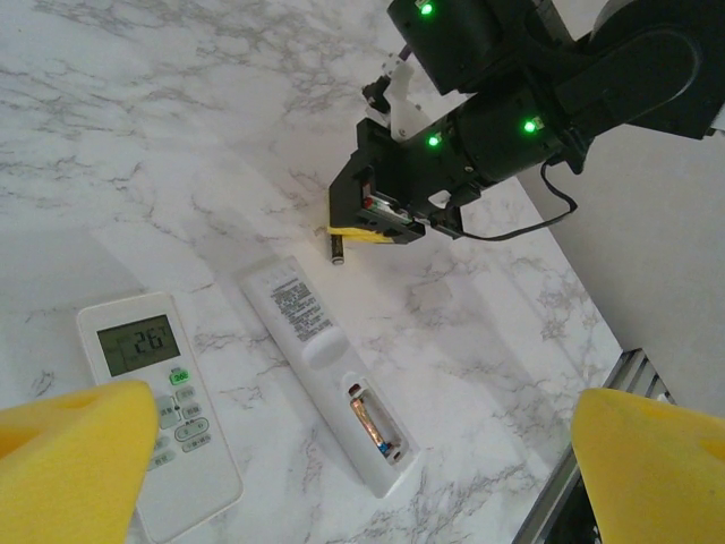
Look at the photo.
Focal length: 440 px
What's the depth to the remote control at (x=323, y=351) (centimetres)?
Approx. 31.6 centimetres
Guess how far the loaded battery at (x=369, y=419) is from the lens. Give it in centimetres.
Approx. 31.4 centimetres
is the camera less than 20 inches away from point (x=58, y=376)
Yes
